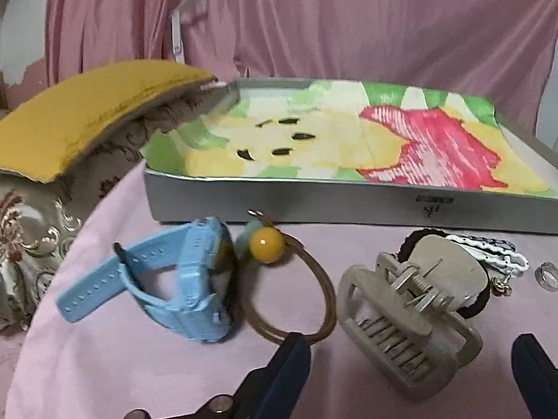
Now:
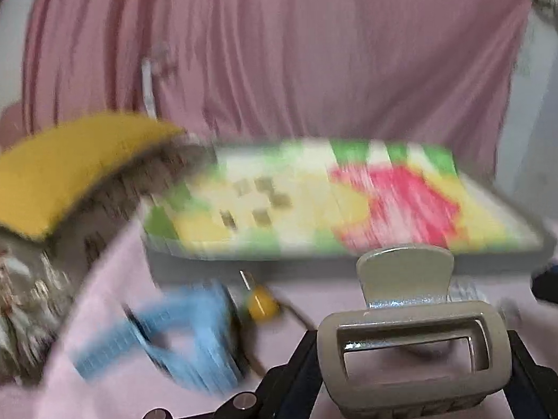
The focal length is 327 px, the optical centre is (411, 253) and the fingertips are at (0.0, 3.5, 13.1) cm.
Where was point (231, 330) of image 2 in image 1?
[226, 272]
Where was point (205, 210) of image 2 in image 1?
[221, 147]
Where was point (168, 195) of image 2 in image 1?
[183, 130]
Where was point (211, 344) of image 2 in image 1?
[200, 291]
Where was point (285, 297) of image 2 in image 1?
[296, 239]
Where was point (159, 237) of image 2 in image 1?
[161, 172]
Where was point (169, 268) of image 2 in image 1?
[170, 204]
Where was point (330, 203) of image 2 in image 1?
[358, 143]
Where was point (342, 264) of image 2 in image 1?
[367, 200]
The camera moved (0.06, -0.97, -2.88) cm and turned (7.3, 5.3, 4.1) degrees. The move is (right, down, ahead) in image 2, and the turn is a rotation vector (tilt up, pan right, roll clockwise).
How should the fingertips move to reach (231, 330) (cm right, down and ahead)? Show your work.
Same point in image 1: (226, 272)
Lens distortion: significant, but it mostly cancels in the depth
Corrected for the turn = (226, 272) rotated by (-7.3, -5.3, -4.1) degrees = (183, 332)
Shift in x = 183 − 231 = -48 px
Pixels from centre = 183 − 411 = -228 px
Depth = (focal length × move right − pixels from centre × move ahead) ÷ shift = (327 × 0.06 − (-228) × (-2.88)) ÷ (-48) = (19.62 − 656.64) ÷ (-48) = -637.02 ÷ (-48) = 13.3 cm
Right of the camera ≈ -8.4 cm
Down from the camera ≈ 3.6 cm
Offset = (right, down, depth) − fingertips = (-8.4, 3.6, 13.3) − (0.0, 3.5, 13.1) = (-8.4, 0.1, 0.2) cm
Between the fingers? no
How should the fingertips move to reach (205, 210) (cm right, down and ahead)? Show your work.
Same point in image 1: (221, 147)
Lens distortion: significant, but it mostly cancels in the depth
Corrected for the turn = (221, 147) rotated by (-7.3, -5.3, -4.1) degrees = (179, 202)
Shift in x = 179 − 205 = -26 px
Pixels from centre = 179 − 411 = -232 px
Depth = (focal length × move right − pixels from centre × move ahead) ÷ shift = (327 × 0.06 − (-232) × (-2.88)) ÷ (-26) = (19.62 − 668.16) ÷ (-26) = -648.54 ÷ (-26) = 24.9 cm
Right of the camera ≈ -18.5 cm
Down from the camera ≈ -3.9 cm
Offset = (right, down, depth) − fingertips = (-18.5, -3.9, 24.9) − (0.0, 3.5, 13.1) = (-18.5, -7.4, 11.8) cm
Between the fingers? no
